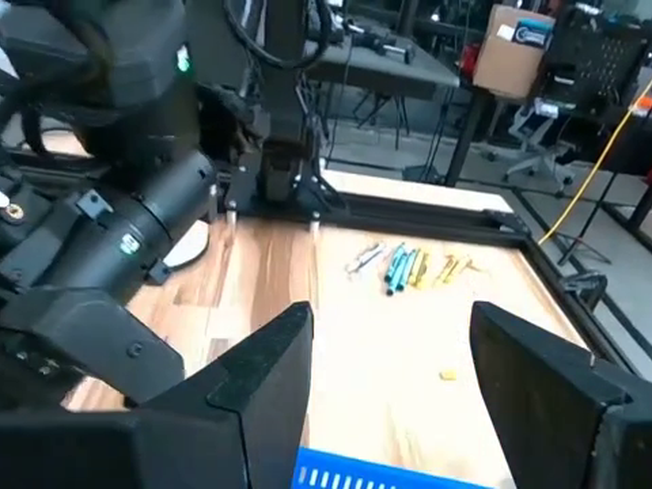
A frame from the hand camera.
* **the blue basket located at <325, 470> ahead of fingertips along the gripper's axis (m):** 0.106
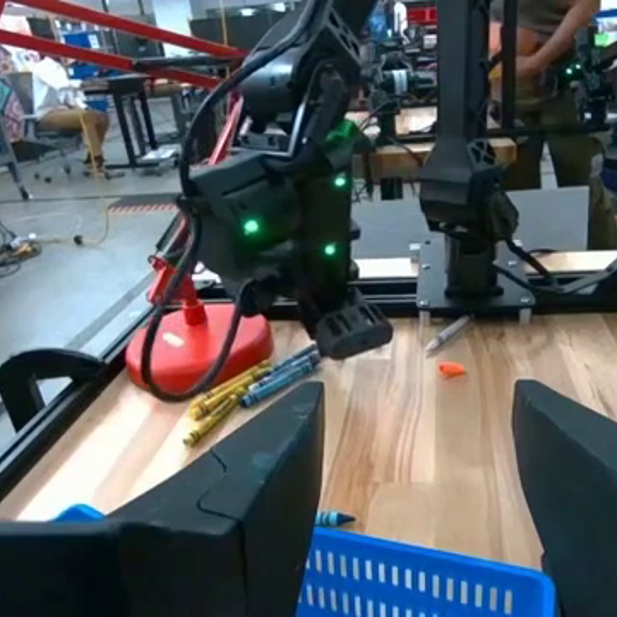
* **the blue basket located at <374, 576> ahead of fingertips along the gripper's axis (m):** 0.126
